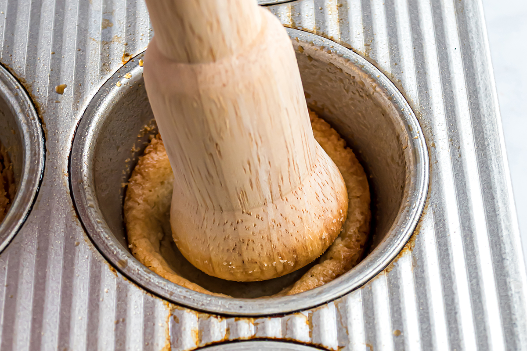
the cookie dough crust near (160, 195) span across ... 5.5 centimetres
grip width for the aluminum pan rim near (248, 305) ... 6.7 centimetres
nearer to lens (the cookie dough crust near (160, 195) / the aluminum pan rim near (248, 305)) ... The aluminum pan rim
